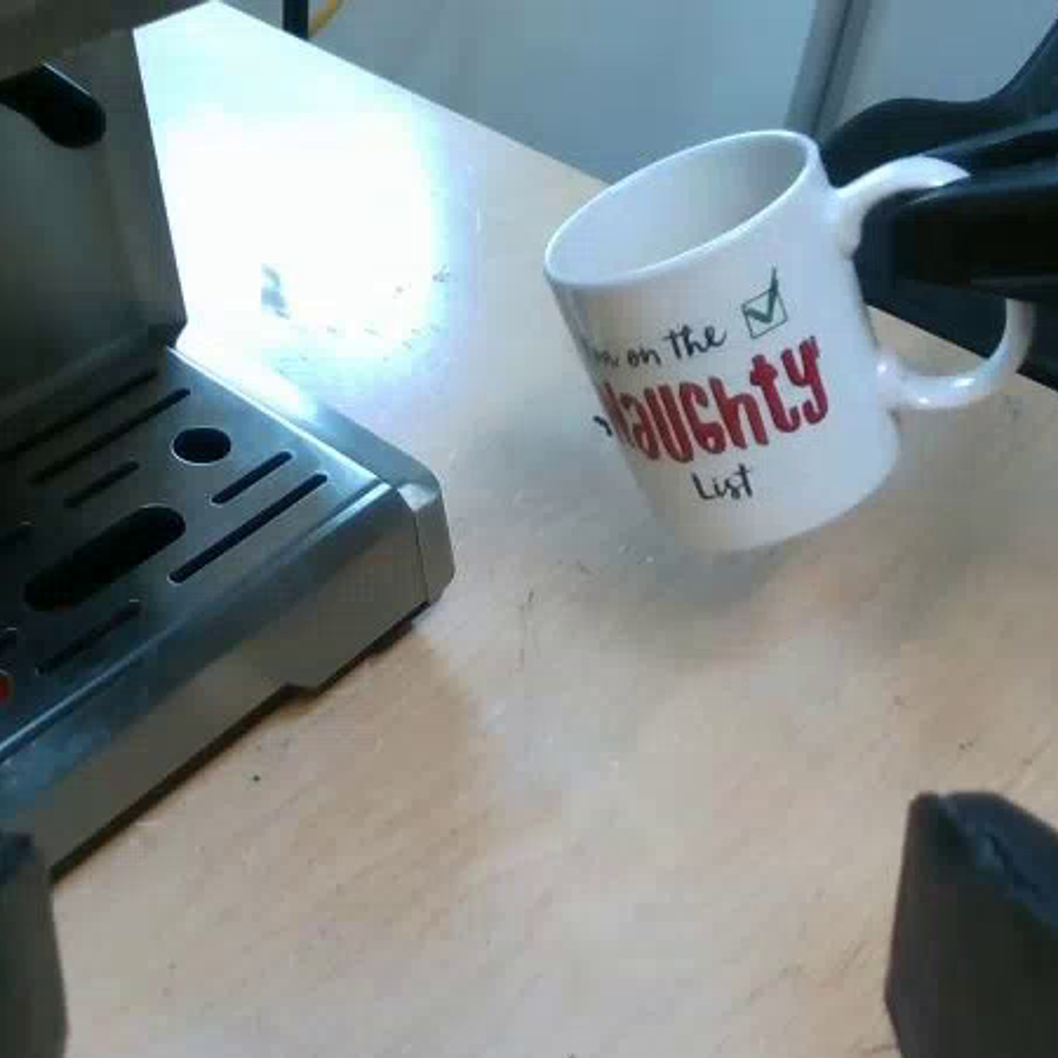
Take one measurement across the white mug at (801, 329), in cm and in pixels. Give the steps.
Actual size ≈ 11.1 cm
Edge pixels: (710, 143), (878, 485)
Size in pixels = √((878 - 710)² + (485 - 143)²) = 381 px
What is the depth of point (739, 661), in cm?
49.4
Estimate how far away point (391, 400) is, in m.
0.583
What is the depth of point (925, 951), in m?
0.113
